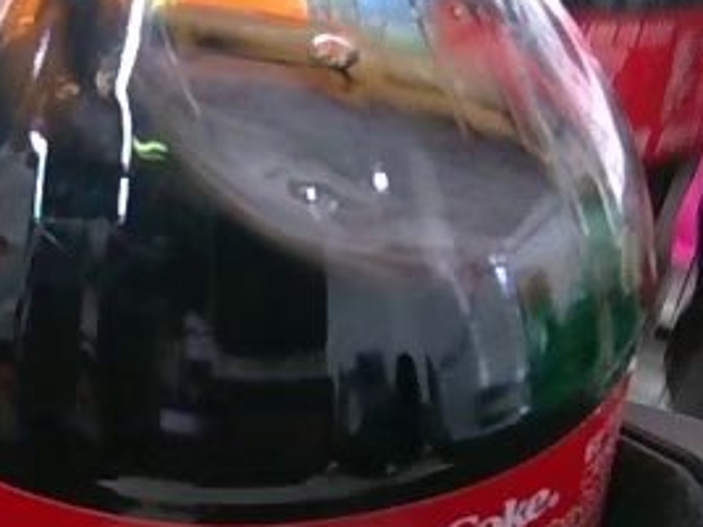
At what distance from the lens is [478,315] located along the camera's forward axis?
2.50 inches

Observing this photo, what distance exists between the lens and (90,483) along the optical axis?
0.06 meters

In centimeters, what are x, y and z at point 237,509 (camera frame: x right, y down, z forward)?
(-0.7, 1.4, 5.9)

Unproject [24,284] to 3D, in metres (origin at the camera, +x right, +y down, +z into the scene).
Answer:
(-0.020, 0.001, 0.061)

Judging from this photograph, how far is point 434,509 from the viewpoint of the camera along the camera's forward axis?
0.207 ft

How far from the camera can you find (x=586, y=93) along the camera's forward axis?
0.08 m

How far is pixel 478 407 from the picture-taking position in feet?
0.21

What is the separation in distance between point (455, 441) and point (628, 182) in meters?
0.02

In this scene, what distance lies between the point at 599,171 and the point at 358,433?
2.6cm

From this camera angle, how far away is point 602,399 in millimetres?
71

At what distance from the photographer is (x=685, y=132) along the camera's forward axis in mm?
249

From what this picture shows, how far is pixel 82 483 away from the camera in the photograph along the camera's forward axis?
0.06 meters

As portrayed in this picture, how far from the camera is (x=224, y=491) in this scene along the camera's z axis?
59mm

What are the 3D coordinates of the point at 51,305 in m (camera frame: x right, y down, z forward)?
(-0.018, 0.002, 0.060)
